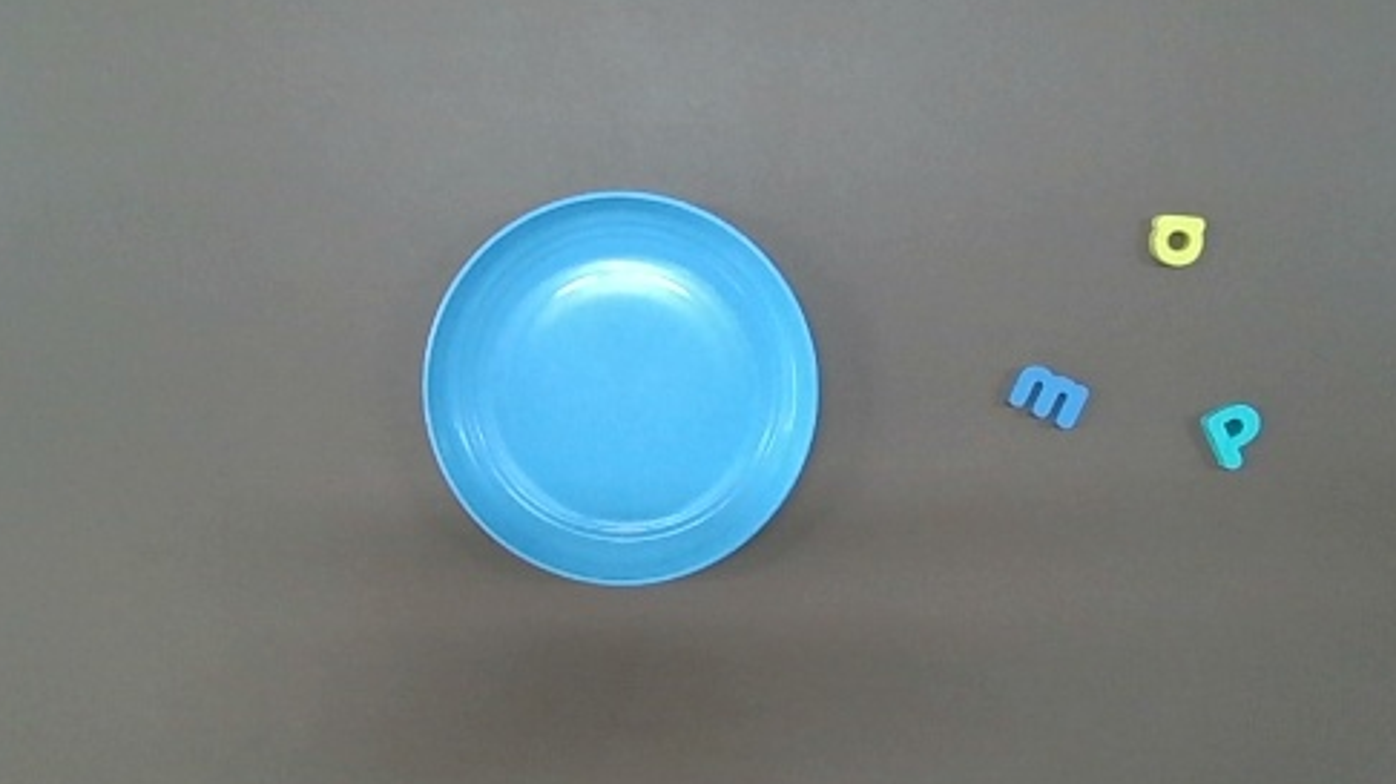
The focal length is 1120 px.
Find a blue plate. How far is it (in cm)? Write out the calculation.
Pixel: (621, 386)
Edges: (423, 389), (820, 389)
Size in pixels = 820 - 423 = 397 px
Physical size ≈ 19.8 cm
Distance = focal length * physical size / size in pixels = 1120 * 19.8 / 397 = 55.9 cm
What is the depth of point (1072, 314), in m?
0.568
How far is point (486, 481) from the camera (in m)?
0.569
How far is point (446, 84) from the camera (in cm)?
56.5
